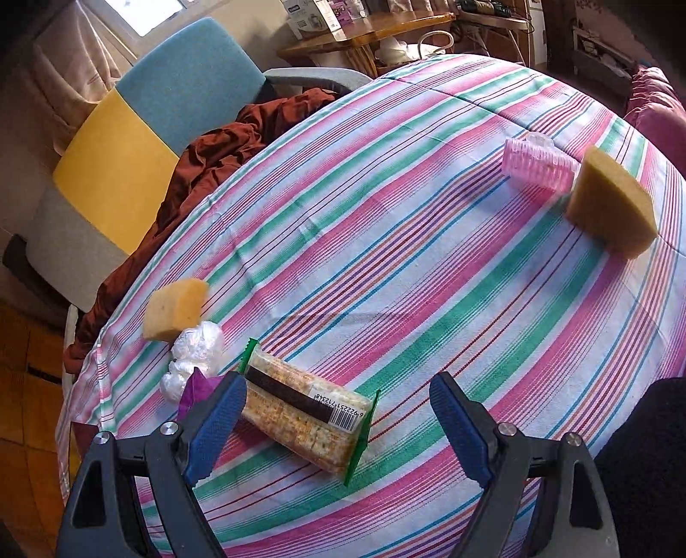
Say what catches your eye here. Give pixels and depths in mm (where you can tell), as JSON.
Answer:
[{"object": "cracker pack", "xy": [307, 419], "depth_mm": 144}, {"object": "pink ribbed cup", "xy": [536, 165], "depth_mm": 141}, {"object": "sponge", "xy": [174, 309], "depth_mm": 212}, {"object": "clear plastic wad", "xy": [193, 352]}, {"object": "purple wrapper", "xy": [195, 389], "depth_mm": 145}]

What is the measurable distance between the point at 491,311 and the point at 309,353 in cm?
12.7

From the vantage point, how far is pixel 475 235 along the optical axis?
0.169m

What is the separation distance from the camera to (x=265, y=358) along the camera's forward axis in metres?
0.175

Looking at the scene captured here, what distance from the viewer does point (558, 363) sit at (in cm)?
11.4

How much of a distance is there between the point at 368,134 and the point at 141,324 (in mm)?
379

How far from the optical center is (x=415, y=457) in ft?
0.422

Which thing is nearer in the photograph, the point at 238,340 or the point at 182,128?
the point at 238,340

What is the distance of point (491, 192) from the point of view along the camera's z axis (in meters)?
0.176

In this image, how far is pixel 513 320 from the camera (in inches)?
5.40

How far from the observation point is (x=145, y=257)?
348 millimetres

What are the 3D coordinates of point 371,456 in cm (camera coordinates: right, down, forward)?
(2.1, 9.5, 13.9)

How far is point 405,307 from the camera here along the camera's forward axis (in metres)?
0.170

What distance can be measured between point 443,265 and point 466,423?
0.119 meters

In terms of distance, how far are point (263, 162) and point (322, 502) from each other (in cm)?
37.4

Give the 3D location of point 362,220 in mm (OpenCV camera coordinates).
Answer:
(20, -65, 212)

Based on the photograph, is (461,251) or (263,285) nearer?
(461,251)
